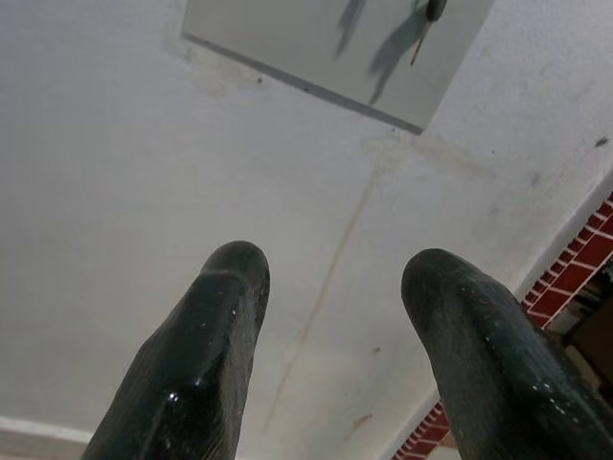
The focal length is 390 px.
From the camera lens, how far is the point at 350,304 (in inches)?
24.57

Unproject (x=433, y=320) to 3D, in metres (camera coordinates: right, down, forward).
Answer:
(0.027, 0.019, 0.087)

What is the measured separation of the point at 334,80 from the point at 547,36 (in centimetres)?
24.3

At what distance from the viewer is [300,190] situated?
1.692 ft

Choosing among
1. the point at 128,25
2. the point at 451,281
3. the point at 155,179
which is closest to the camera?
the point at 451,281

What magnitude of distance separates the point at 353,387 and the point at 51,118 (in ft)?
2.117

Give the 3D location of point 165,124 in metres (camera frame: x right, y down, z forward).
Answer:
(-0.176, -0.131, 0.464)

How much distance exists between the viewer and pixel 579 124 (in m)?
0.490

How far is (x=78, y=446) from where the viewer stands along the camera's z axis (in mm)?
799

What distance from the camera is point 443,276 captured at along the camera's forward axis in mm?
85

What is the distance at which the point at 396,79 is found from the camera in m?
0.442

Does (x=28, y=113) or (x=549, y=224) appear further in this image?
(x=549, y=224)

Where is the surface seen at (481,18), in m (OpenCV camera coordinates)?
(0.181, -0.231, 0.416)

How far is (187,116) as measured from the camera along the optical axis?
0.460 metres

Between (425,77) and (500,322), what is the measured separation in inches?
17.10

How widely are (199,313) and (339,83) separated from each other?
1.386 feet

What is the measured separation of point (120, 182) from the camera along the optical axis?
502 mm

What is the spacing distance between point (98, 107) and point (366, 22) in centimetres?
32.0

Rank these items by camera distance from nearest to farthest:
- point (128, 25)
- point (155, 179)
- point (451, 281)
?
point (451, 281) < point (128, 25) < point (155, 179)

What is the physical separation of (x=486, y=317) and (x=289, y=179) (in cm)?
45.1

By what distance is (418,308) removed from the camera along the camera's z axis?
0.095 meters

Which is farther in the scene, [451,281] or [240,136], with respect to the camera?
[240,136]

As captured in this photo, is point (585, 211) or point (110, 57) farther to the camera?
point (585, 211)
